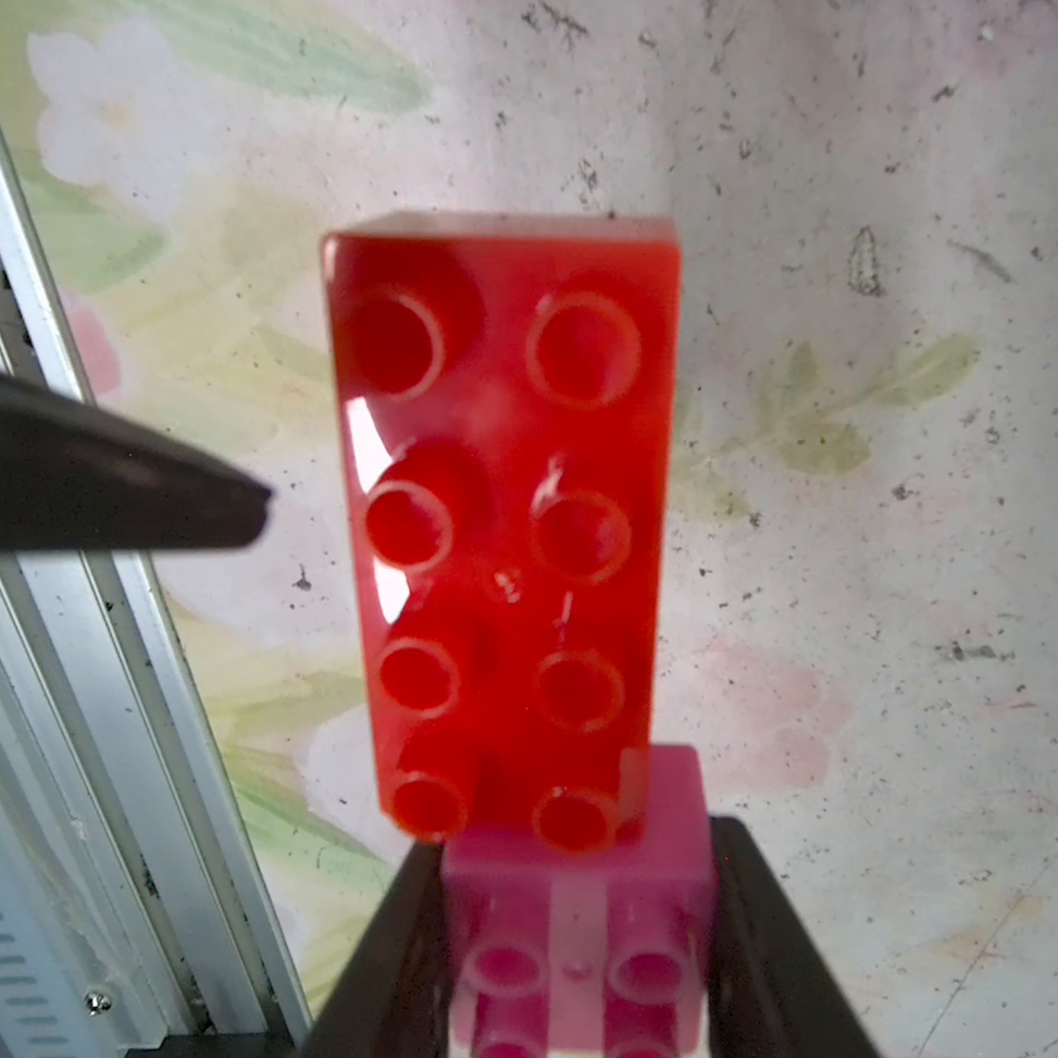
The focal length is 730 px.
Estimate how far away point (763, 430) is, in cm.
18.9
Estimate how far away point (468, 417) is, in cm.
6.6
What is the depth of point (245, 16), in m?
0.164
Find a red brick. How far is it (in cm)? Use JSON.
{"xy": [506, 513], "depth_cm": 6.8}
